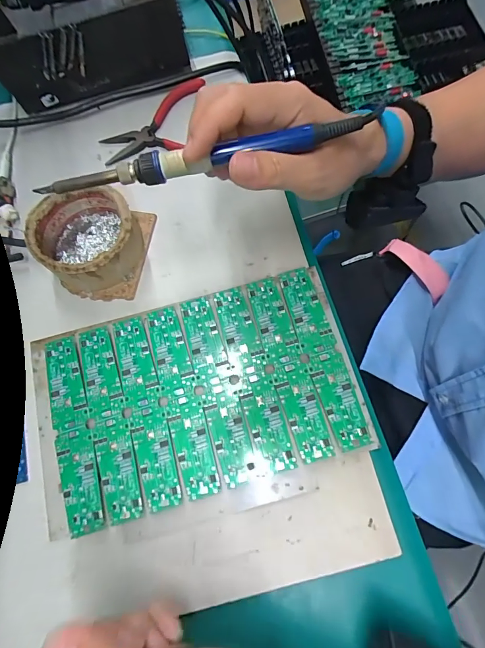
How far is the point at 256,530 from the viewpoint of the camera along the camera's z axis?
0.267 m

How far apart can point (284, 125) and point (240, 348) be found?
0.161 m

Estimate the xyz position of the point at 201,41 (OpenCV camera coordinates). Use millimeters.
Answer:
(-46, -317, 413)

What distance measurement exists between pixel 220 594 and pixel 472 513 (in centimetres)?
31.6

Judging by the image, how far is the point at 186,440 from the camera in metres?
0.278

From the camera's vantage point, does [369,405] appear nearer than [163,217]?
Yes

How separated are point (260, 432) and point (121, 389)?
0.114m

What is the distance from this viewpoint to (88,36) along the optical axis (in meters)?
0.329

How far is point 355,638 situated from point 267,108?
0.345 meters

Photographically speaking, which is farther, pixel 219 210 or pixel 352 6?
pixel 352 6

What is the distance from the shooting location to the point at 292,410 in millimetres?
282

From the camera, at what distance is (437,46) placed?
2.185 ft

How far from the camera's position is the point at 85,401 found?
0.291 metres

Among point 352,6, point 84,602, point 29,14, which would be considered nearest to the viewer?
point 84,602

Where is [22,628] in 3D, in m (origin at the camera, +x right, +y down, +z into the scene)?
(-0.151, 0.208, 0.252)

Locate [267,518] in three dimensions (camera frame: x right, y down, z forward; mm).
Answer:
(18, 142, 268)

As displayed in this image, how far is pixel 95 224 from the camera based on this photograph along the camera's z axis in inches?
13.24

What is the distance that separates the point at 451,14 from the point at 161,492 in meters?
0.941

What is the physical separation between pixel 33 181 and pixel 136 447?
0.916 ft

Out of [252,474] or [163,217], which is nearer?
[252,474]

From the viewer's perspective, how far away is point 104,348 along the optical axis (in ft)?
0.993

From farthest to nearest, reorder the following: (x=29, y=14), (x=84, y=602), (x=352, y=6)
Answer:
(x=352, y=6)
(x=29, y=14)
(x=84, y=602)

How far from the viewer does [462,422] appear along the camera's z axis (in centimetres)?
37.1
